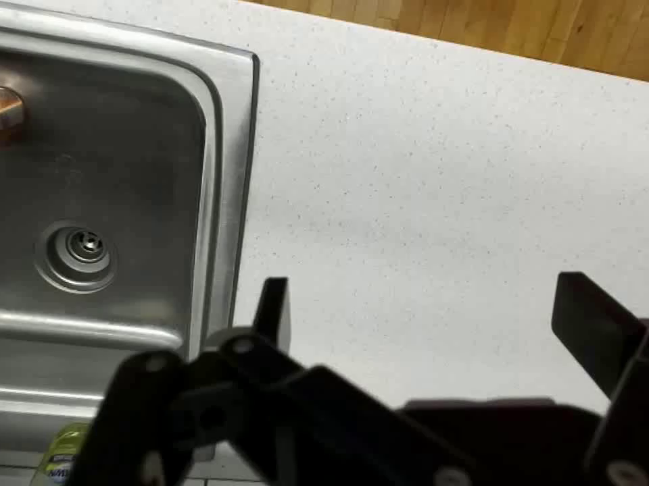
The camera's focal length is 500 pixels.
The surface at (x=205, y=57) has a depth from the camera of 48 centimeters.
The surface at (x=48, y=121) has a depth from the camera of 62 centimeters.
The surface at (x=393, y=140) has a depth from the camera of 53 centimeters.
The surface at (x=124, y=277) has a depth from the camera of 73 centimeters.
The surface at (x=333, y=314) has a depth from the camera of 62 centimeters.
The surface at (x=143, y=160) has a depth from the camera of 65 centimeters.
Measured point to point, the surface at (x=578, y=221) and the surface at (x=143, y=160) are 55 centimeters apart.
